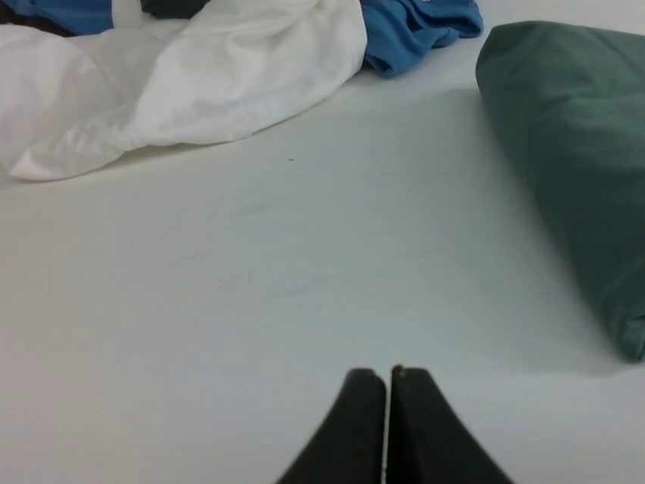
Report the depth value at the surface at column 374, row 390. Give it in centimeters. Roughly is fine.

Approx. 10 cm

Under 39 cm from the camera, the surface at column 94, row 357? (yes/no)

Yes

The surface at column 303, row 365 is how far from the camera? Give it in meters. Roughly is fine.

Approx. 0.28 m

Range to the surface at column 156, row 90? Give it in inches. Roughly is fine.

Approx. 16 in

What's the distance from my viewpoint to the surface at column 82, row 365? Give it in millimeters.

Approx. 297 mm

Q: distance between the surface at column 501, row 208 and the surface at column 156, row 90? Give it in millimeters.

Approx. 212 mm

